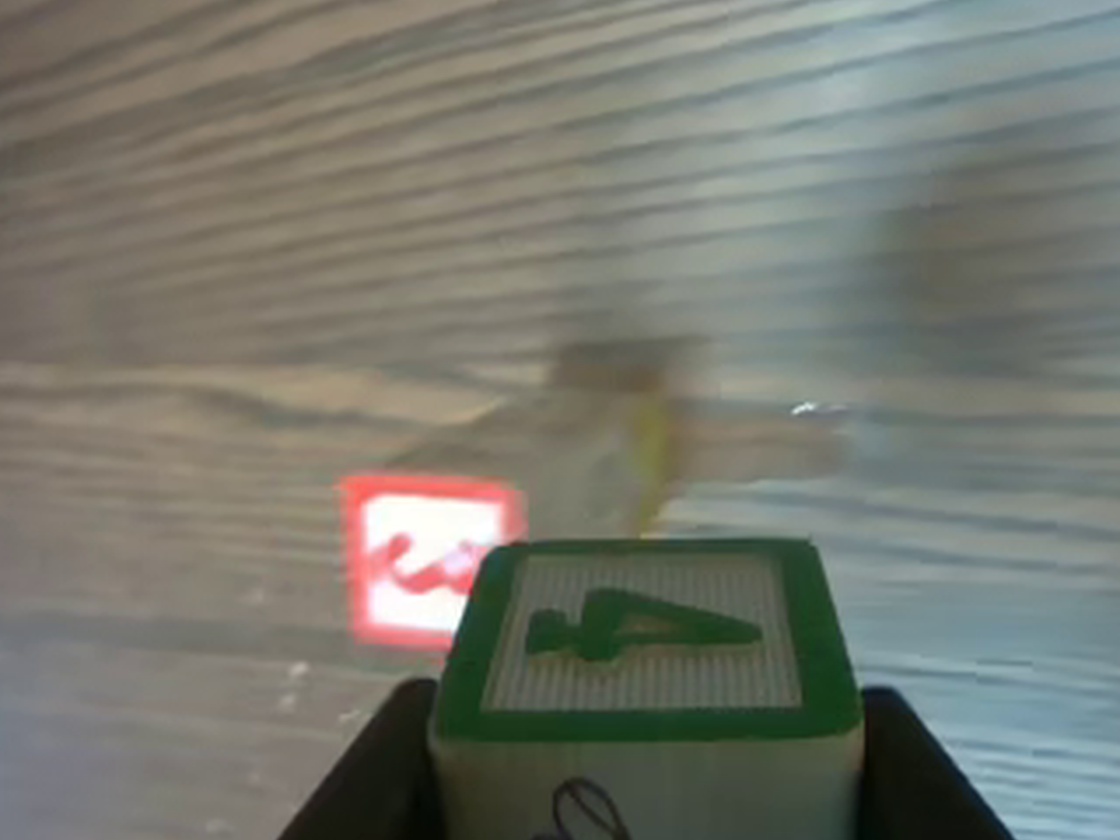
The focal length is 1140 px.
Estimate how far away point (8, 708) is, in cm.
33.9
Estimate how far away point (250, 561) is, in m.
0.31
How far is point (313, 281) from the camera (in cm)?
28.7
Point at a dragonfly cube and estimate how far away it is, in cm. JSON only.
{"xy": [645, 722], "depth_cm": 7.6}
